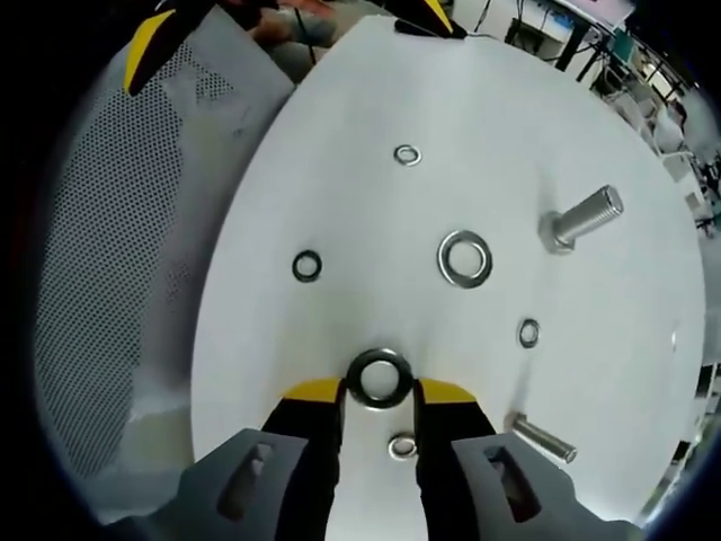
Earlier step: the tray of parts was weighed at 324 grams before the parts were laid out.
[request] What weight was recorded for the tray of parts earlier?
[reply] The tray of parts weighed 324 grams.
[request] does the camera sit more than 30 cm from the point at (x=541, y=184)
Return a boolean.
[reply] false
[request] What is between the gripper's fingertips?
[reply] A dark metal ring
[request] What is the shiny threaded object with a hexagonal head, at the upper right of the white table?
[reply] A metal bolt
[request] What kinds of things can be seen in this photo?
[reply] Metal rings, bolts, a white table, gripper fingers
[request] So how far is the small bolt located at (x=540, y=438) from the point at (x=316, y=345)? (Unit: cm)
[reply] 13.6 cm or so.
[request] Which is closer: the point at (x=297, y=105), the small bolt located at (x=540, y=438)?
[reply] Closer: the small bolt located at (x=540, y=438)
